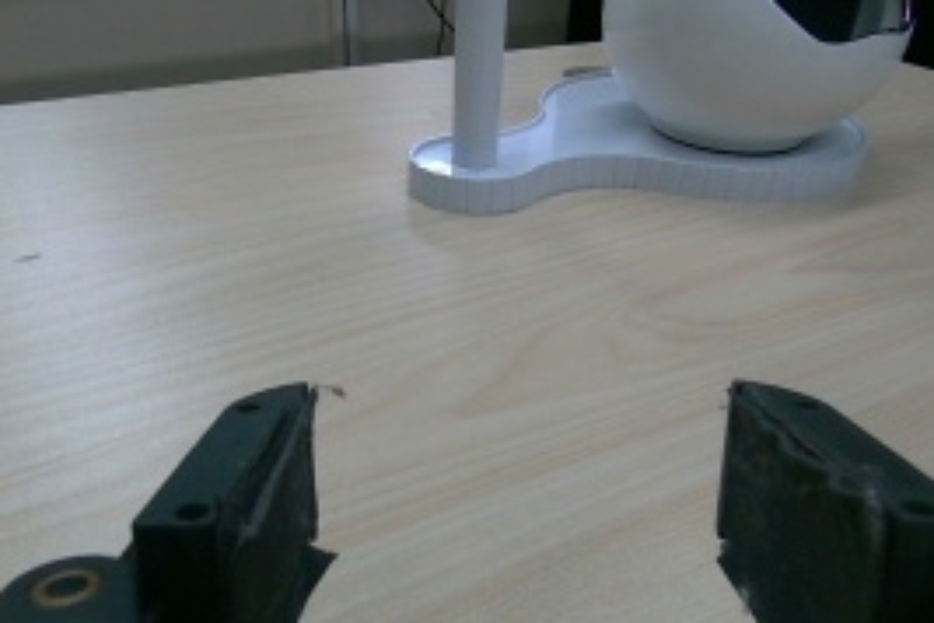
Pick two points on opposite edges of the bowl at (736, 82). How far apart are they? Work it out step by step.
Physical span ≈ 12.1 cm
Edges: (609, 54), (895, 63)
Apparent span = √((895 - 609)² + (63 - 54)²) = 286 px
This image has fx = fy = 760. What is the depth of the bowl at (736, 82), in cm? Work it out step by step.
Depth = focal length · physical span / apparent span = 760 · 12.1 / 286 = 32.2 cm
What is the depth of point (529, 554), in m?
0.17
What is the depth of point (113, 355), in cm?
22.7
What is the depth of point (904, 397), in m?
0.23
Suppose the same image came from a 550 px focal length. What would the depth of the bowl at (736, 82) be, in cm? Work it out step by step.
Depth = focal length · physical span / apparent span = 550 · 12.1 / 286 = 23.3 cm
